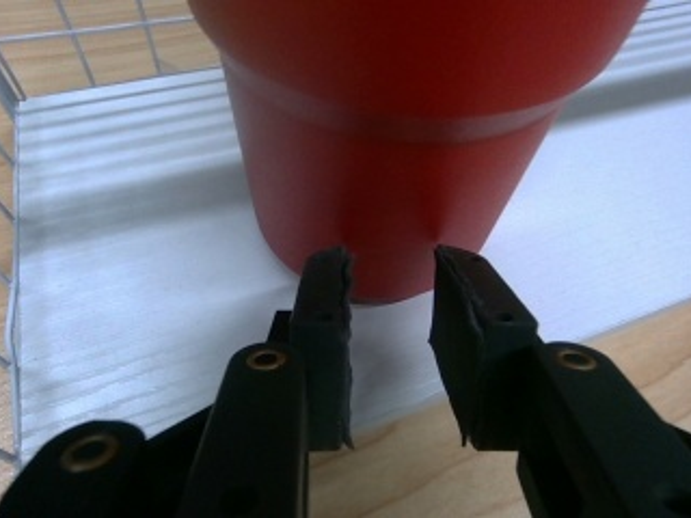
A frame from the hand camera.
[request] Depth to the point at x=627, y=201, please. Give it in millimetres.
[reply] around 162 millimeters
[request] How far off is the point at x=72, y=326 from whoever took this picture, in millimetres?
[reply] around 124 millimeters
[request] From where the camera stands, is the point at x=141, y=268 or the point at x=372, y=219 closer?
[reply] the point at x=372, y=219
